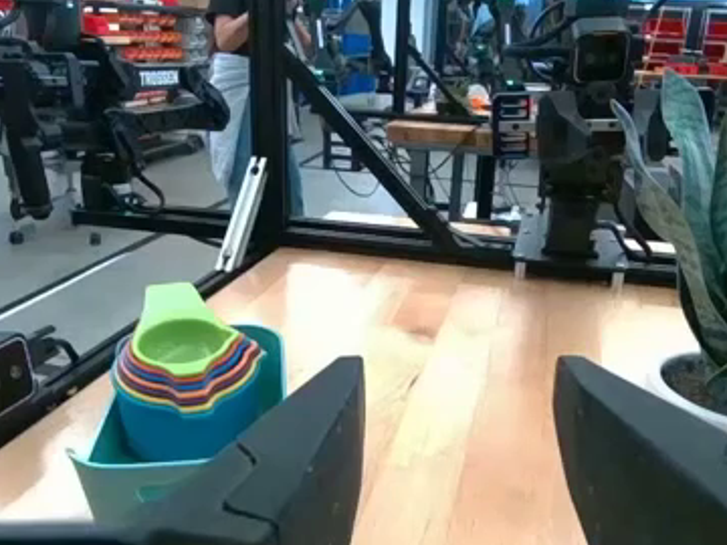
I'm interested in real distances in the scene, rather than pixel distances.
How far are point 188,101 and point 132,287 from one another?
207.8 cm

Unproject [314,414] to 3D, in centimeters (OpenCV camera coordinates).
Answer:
(-0.6, 1.7, 8.0)

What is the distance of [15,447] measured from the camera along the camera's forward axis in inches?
16.39

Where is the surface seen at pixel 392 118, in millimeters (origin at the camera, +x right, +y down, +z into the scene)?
(107, -550, 2326)

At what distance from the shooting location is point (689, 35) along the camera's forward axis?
486.7 cm

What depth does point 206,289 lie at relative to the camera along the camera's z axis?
679 millimetres

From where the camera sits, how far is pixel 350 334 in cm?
58.8

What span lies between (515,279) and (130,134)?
1.738ft

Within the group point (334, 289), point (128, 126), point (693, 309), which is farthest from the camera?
point (128, 126)

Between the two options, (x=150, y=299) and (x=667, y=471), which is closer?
(x=667, y=471)

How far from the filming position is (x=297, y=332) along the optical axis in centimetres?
59.1

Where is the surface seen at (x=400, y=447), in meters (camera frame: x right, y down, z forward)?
(0.025, 0.113, 0.419)

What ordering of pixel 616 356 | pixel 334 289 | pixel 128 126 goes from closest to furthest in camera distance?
pixel 616 356, pixel 334 289, pixel 128 126

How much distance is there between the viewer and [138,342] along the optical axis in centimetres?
38.0

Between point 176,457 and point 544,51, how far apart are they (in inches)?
19.54

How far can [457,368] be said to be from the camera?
52.7 centimetres

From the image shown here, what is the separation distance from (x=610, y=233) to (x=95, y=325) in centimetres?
225.0

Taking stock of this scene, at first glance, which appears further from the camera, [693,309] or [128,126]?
[128,126]

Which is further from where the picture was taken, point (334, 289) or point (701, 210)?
point (334, 289)

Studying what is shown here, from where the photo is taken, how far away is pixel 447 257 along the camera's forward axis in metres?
0.783

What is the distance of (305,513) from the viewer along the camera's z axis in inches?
2.53

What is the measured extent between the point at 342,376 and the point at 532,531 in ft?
0.966

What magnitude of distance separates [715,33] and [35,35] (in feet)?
17.534
